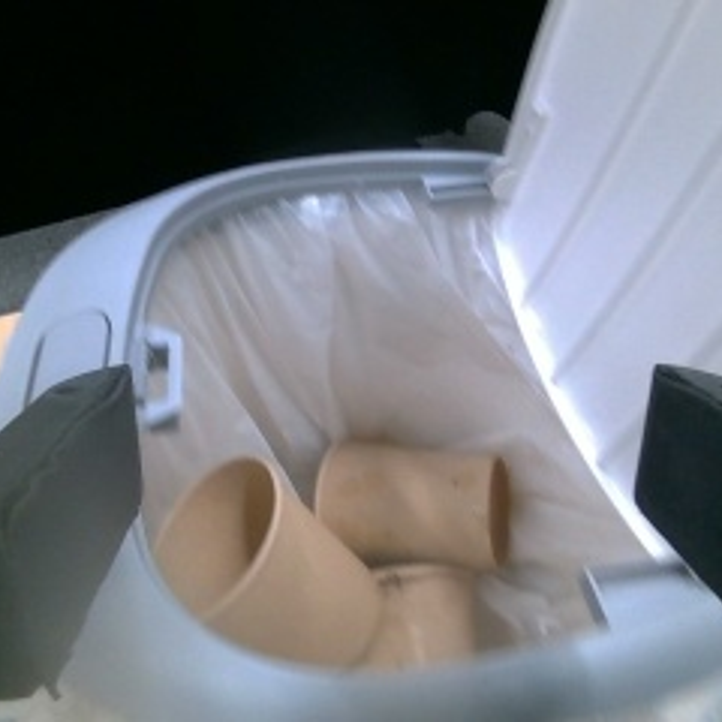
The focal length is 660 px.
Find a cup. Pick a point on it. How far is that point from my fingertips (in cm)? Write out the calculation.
Where the fingertips would meet: pixel (381, 398), depth ≈ 11.2 cm
Cup: pixel (413, 503), depth ≈ 30.8 cm
Forward = object depth − fingertip depth = 30.8 − 11.2 = 19.6 cm
Right of the fingertips ≈ 3.1 cm
Down from the fingertips ≈ 6.1 cm
Distance = √(forward² + right² + down²) = √(19.6² + 3.1² + 6.1²) = 20.8 cm
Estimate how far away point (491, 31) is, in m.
1.60
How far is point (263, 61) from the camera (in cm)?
143.7
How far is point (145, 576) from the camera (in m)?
0.13
